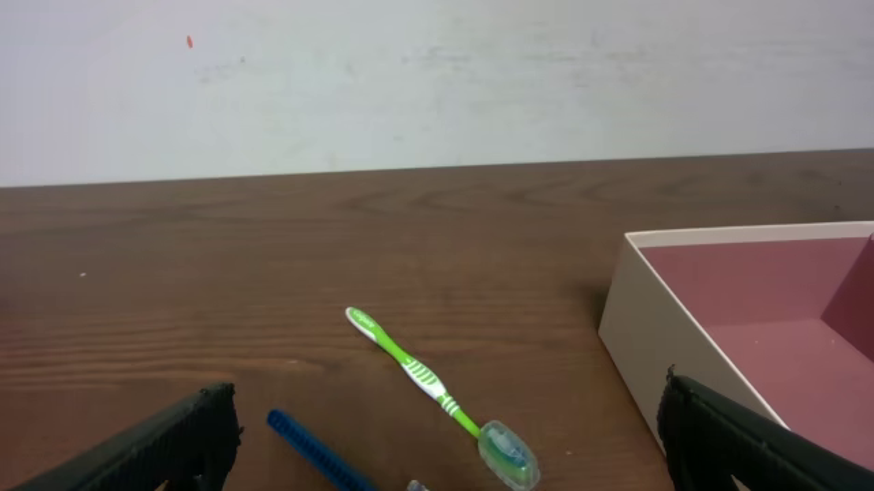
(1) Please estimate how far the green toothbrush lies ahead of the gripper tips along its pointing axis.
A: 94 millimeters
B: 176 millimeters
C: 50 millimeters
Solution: A
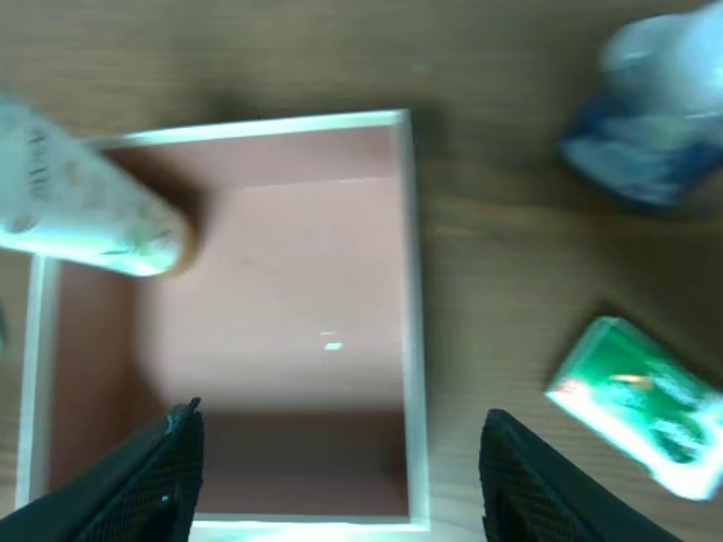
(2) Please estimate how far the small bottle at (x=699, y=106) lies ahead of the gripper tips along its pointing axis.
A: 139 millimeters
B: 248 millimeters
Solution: A
